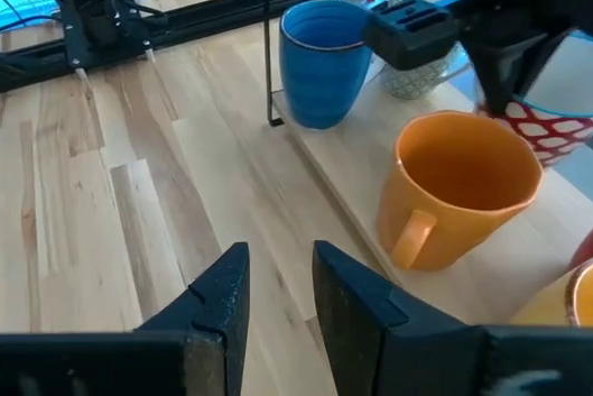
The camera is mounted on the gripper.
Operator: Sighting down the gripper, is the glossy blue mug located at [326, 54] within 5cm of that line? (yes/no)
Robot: No
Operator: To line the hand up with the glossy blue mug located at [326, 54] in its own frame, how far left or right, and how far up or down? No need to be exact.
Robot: 5cm right and 6cm up
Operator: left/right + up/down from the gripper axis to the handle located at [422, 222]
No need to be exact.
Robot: 9cm right and 4cm down
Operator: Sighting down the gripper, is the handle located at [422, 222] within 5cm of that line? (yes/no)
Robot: No
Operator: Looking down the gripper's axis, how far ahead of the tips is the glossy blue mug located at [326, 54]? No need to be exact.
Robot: Approximately 23cm
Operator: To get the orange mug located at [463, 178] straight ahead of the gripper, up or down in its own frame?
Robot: Down
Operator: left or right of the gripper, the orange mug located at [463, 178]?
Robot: Right
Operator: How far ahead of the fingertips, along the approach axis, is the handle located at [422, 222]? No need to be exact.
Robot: Approximately 10cm
